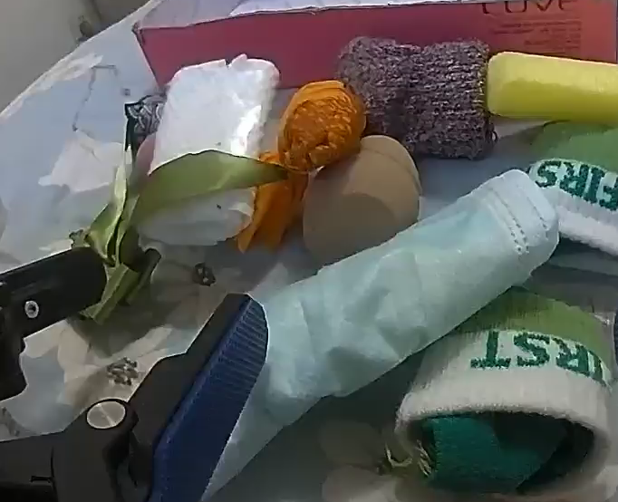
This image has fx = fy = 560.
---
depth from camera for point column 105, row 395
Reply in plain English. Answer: The camera is separated from point column 105, row 395 by 7.4 inches.
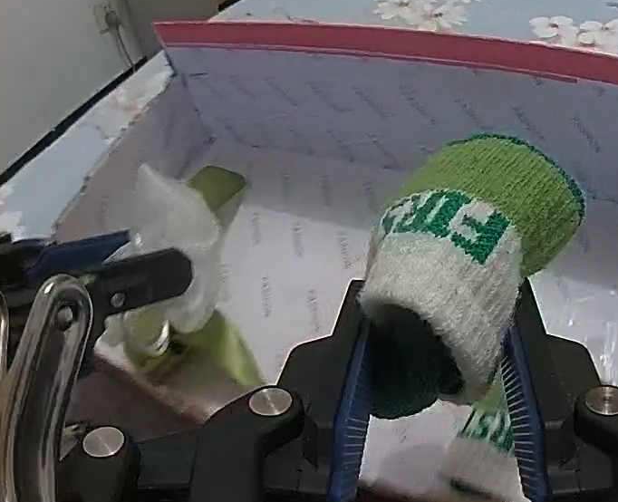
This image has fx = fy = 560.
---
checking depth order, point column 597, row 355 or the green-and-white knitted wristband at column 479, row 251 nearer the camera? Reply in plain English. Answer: For point column 597, row 355 versus the green-and-white knitted wristband at column 479, row 251, closer to the camera is the green-and-white knitted wristband at column 479, row 251.
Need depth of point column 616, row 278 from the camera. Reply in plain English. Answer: The depth at point column 616, row 278 is 8.5 inches.
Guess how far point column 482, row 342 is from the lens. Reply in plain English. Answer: Point column 482, row 342 is at a depth of 3.7 inches.
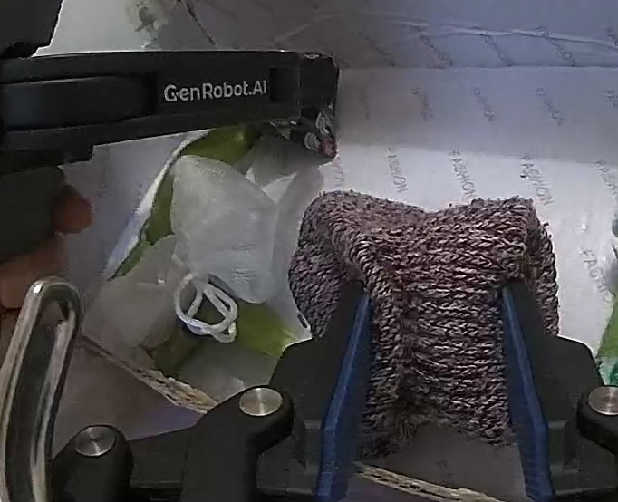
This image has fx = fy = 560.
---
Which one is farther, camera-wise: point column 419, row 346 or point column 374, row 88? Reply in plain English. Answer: Between point column 419, row 346 and point column 374, row 88, the greater distance from the camera belongs to point column 374, row 88.
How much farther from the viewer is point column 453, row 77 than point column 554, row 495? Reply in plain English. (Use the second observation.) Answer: Point column 453, row 77 is more remote from the camera than point column 554, row 495 by 6.3 inches.
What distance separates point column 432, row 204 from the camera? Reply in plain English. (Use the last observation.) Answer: The z-distance from the camera to point column 432, row 204 is 7.4 inches.
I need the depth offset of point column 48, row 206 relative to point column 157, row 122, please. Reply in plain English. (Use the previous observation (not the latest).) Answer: Seen from the camera, point column 48, row 206 lies further off than point column 157, row 122 by about 2.1 inches.
